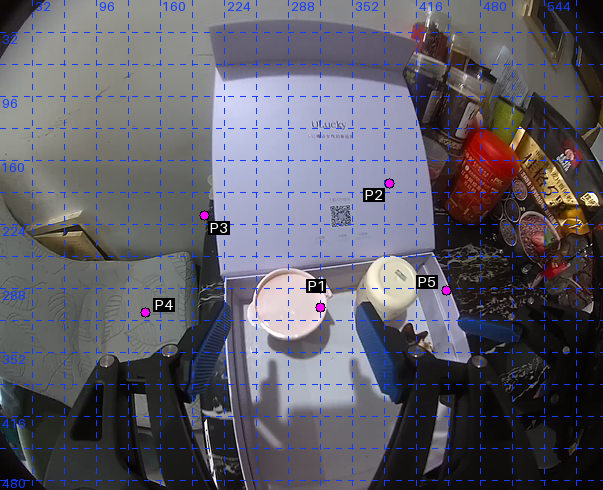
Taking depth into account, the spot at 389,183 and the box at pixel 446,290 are 12 centimeters apart.
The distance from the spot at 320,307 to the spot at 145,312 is 51 centimeters.
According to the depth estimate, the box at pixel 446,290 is 19 centimeters from the camera.
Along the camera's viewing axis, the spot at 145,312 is 47 centimeters out.
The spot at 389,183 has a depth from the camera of 20 centimeters.
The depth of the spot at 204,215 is 50 centimeters.
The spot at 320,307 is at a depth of 17 centimeters.
